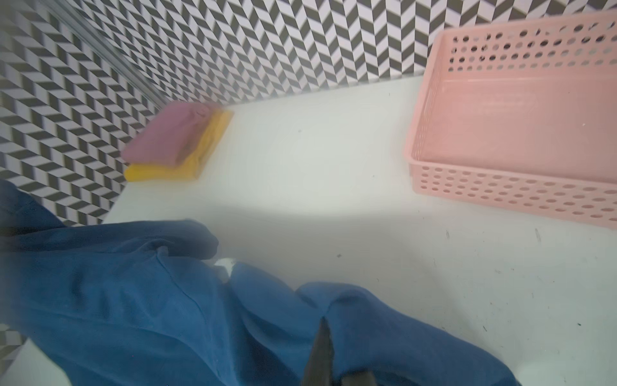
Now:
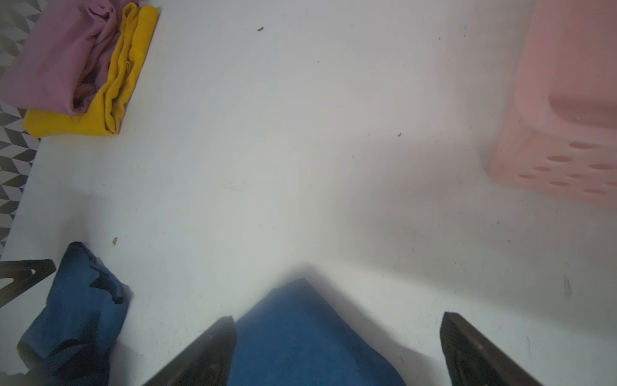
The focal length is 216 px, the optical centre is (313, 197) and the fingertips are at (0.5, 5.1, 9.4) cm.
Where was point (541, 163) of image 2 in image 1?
[421, 178]
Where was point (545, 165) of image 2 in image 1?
[423, 179]
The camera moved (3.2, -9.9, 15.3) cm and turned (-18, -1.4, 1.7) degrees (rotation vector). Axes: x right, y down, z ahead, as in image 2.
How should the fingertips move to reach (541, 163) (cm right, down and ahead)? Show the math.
Same point in image 1: (421, 178)
Lens distortion: small
Corrected for the turn = (421, 178) rotated by (18, 1.4, -1.7) degrees = (436, 101)
Parallax in x = 436 - 541 = -105 px
Pixels from centre = 436 - 313 = 123 px
Depth = (focal length * move right - pixels from centre * move ahead) / parallax = (216 * 3.2 - 123 * 15.3) / (-105) = (691.2 - 1881.9) / (-105) = -1190.7 / (-105) = 11.3 cm
Right of the camera = (x - centre x) * depth / focal length = (541 - 313) * 11.3 / 216 = 11.9 cm
Down from the camera = (y - centre y) * depth / focal length = (163 - 197) * 11.3 / 216 = -1.8 cm
Offset = (right, down, depth) - fingertips = (11.9, -1.8, 11.3) - (0.5, 5.1, 9.4) = (11.4, -6.9, 1.9) cm
Would closing now pinch that exact spot? no
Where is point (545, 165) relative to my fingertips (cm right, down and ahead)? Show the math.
Same point in image 1: (423, 179)
Lens distortion: small
Corrected for the turn = (423, 179) rotated by (18, 1.4, -1.7) degrees = (438, 102)
Parallax in x = 438 - 545 = -107 px
Pixels from centre = 438 - 313 = 125 px
Depth = (focal length * move right - pixels from centre * move ahead) / parallax = (216 * 3.2 - 125 * 15.3) / (-107) = (691.2 - 1912.5) / (-107) = -1221.3 / (-107) = 11.4 cm
Right of the camera = (x - centre x) * depth / focal length = (545 - 313) * 11.4 / 216 = 12.2 cm
Down from the camera = (y - centre y) * depth / focal length = (165 - 197) * 11.4 / 216 = -1.7 cm
Offset = (right, down, depth) - fingertips = (12.2, -1.7, 11.4) - (0.5, 5.1, 9.4) = (11.7, -6.8, 2.0) cm
Would closing now pinch that exact spot? no
